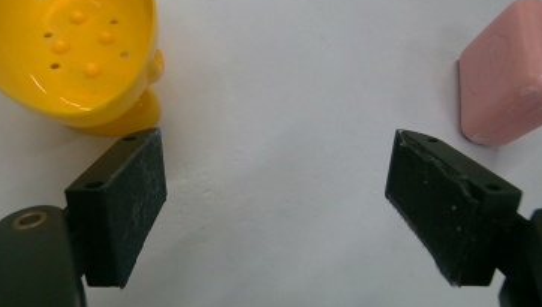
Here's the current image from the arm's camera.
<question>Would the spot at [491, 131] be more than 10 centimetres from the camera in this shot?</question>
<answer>Yes.</answer>
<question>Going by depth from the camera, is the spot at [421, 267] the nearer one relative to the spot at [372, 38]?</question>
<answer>Yes.</answer>
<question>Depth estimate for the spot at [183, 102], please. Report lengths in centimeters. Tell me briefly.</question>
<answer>Somewhere near 18.0 centimetres.</answer>
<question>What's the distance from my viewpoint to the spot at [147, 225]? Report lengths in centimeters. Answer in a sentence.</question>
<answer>It's roughly 9.4 centimetres from the lens.</answer>
